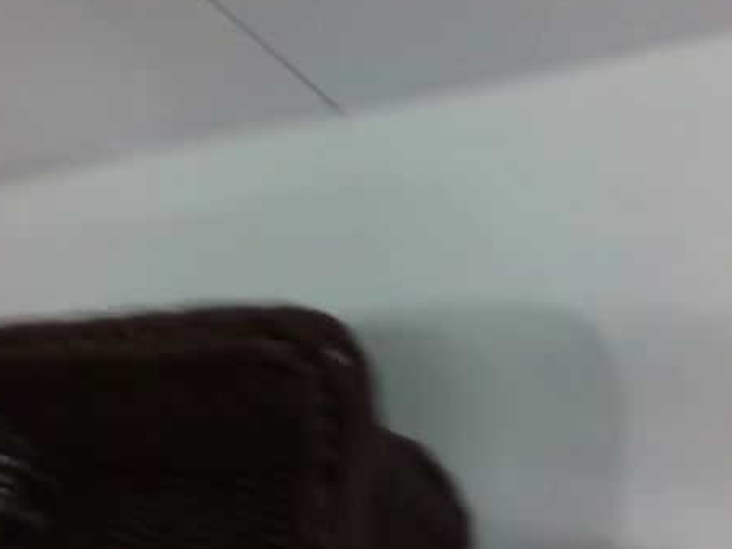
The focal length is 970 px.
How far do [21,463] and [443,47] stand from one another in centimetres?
25.6

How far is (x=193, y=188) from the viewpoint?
0.503m

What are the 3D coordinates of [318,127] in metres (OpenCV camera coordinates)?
(-0.022, -0.069, 0.457)

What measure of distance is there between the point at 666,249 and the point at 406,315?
0.104m

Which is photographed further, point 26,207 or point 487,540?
point 26,207

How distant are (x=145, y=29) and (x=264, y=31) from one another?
0.057 metres

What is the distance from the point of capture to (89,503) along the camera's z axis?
43.0 centimetres

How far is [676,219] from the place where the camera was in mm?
338

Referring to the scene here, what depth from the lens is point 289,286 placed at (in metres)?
0.434

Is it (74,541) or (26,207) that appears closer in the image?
(74,541)

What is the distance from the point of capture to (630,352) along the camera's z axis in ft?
1.075

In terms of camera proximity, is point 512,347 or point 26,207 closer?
point 512,347

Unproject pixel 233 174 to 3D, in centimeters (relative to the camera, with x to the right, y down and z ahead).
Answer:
(-6.6, -5.0, 48.9)

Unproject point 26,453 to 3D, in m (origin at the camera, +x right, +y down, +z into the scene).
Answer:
(-0.151, 0.080, 0.429)

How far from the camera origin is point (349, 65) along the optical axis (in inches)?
16.46

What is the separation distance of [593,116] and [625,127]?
15mm

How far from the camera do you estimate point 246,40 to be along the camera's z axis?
1.382 feet

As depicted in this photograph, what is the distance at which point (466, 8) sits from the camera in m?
0.372

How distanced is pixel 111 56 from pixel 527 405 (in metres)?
0.254

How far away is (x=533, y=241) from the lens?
1.209 ft

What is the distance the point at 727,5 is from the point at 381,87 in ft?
0.472
